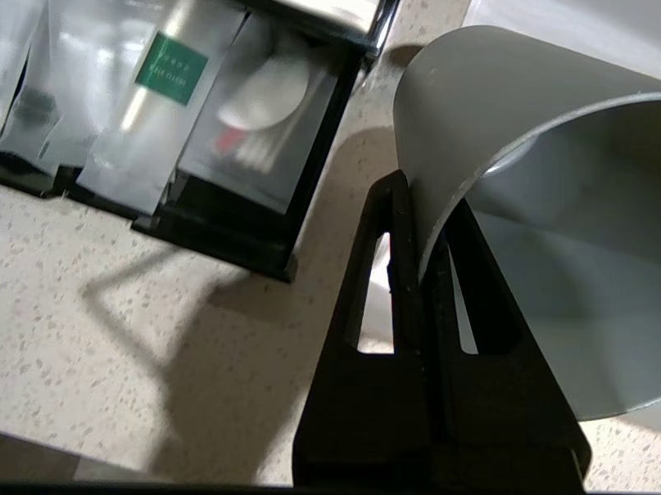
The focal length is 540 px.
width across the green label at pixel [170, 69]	0.03 metres
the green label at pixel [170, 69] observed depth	0.27 metres
